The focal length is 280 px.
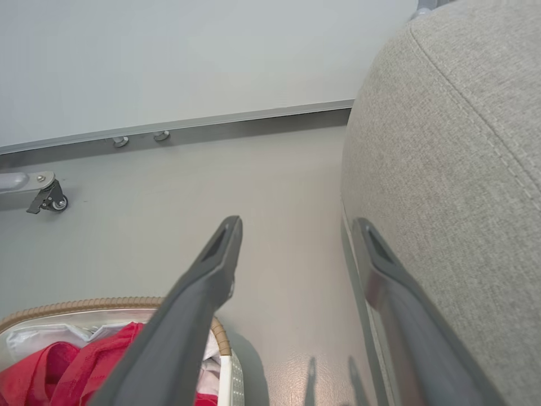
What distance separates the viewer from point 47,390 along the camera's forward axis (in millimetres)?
268

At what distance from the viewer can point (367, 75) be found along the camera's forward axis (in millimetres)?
261

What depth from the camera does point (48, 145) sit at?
2.133 feet

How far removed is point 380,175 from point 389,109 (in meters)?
0.051

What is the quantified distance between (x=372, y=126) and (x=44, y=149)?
0.880 m

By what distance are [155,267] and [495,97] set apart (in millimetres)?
506

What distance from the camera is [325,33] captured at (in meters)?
0.472

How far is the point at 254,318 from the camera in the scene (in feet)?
1.346

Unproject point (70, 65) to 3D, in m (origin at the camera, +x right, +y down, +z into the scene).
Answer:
(-0.364, -0.250, 0.506)

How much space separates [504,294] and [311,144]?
1.759 ft

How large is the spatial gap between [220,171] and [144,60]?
0.812ft

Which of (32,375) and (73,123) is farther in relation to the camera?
(73,123)

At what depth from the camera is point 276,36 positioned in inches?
18.74

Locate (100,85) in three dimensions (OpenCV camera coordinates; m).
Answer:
(-0.329, -0.226, 0.540)

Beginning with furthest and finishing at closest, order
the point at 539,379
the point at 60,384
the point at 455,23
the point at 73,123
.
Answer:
1. the point at 73,123
2. the point at 60,384
3. the point at 455,23
4. the point at 539,379

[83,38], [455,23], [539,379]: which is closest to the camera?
[539,379]

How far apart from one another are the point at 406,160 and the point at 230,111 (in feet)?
1.574

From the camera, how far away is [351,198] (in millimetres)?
291

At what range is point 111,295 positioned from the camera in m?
0.472

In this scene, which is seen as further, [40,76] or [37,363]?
[40,76]

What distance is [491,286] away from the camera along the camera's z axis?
11.6cm

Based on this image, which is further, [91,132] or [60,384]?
[91,132]

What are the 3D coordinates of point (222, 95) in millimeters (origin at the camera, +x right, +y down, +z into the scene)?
(-97, -219, 564)
